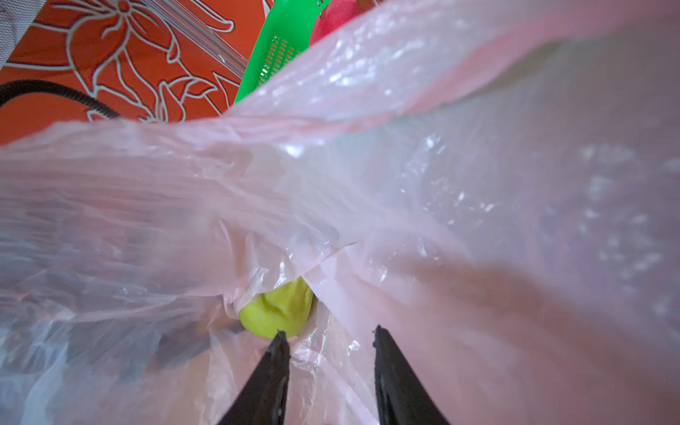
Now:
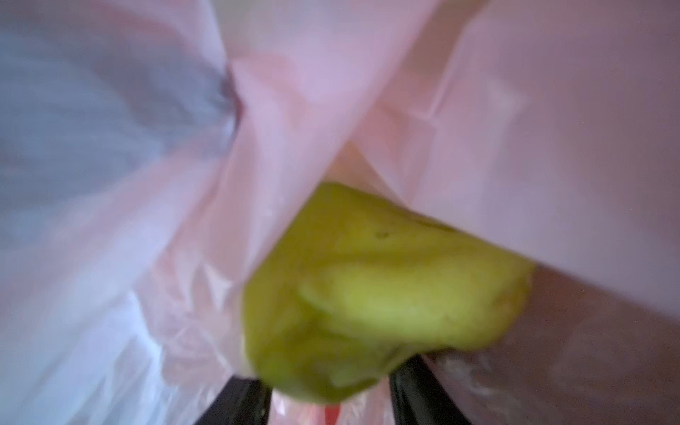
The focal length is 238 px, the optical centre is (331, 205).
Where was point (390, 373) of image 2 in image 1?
moved
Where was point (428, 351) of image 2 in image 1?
moved
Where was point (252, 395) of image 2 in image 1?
on the gripper
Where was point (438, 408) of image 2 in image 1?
on the gripper
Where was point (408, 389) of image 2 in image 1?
on the gripper
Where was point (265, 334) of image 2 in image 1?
moved
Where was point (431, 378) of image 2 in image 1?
on the gripper
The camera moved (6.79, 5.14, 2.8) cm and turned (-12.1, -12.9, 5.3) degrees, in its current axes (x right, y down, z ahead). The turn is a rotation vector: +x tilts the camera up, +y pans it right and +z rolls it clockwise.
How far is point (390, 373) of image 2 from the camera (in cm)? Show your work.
Same point in image 1: it moved, so can't triangulate
Depth: about 7.7 cm
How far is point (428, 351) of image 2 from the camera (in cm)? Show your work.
Same point in image 1: it moved, so can't triangulate
Depth: about 7.8 cm
